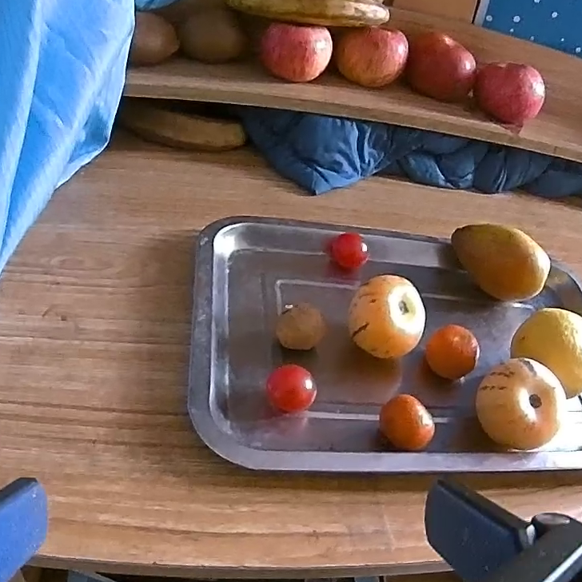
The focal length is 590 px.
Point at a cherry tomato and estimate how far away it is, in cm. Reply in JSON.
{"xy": [291, 386], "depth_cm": 29.8}
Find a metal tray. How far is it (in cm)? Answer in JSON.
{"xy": [255, 267], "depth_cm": 38.9}
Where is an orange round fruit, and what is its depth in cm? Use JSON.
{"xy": [451, 350], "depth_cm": 32.9}
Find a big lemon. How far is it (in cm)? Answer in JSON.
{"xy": [557, 339], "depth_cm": 30.4}
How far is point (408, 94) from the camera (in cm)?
49.6
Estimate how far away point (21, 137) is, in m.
0.31
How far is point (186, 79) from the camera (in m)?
0.46
